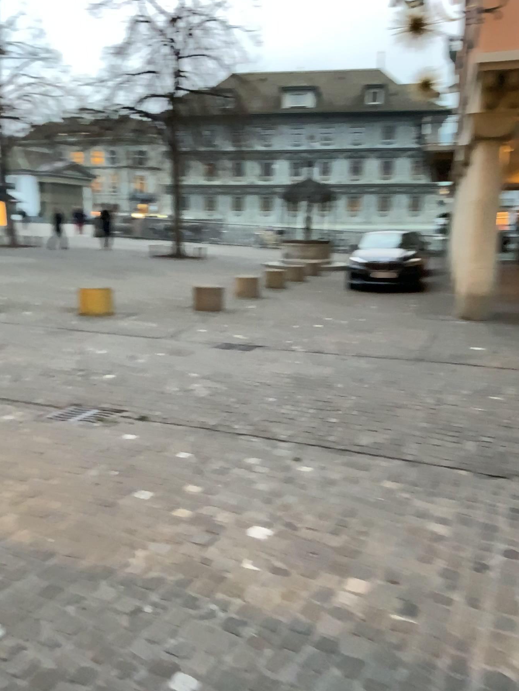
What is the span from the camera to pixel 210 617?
215 cm

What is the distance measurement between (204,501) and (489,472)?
1.67m

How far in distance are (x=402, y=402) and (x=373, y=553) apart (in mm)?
2347

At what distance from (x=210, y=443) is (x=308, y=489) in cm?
93

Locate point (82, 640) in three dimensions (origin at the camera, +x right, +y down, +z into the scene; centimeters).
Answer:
(-58, 97, 202)

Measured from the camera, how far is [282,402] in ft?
16.0

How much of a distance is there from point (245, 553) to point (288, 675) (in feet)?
2.44

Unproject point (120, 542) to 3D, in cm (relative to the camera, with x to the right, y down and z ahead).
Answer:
(-60, 85, 268)

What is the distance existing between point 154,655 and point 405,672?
78cm

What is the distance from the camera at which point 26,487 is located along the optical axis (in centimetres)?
325

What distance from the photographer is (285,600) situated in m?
2.27

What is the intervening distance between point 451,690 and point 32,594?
1471mm

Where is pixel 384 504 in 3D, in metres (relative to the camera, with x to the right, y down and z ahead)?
(0.63, 0.80, 3.13)

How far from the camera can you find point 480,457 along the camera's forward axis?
3811 mm

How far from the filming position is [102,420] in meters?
4.42

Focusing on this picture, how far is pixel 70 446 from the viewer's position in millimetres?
3889

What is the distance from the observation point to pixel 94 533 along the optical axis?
2.74 m

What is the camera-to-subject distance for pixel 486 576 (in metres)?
2.49
